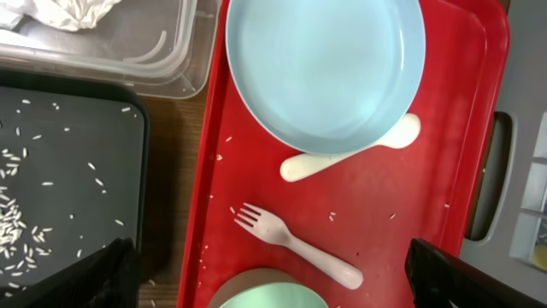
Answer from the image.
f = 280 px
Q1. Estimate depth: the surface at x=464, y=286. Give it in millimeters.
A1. 67 mm

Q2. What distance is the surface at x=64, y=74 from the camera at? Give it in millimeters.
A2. 196 mm

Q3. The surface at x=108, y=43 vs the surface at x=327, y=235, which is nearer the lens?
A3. the surface at x=108, y=43

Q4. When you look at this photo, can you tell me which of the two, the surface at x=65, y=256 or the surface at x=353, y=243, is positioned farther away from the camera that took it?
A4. the surface at x=353, y=243

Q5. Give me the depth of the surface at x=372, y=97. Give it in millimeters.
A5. 268 mm

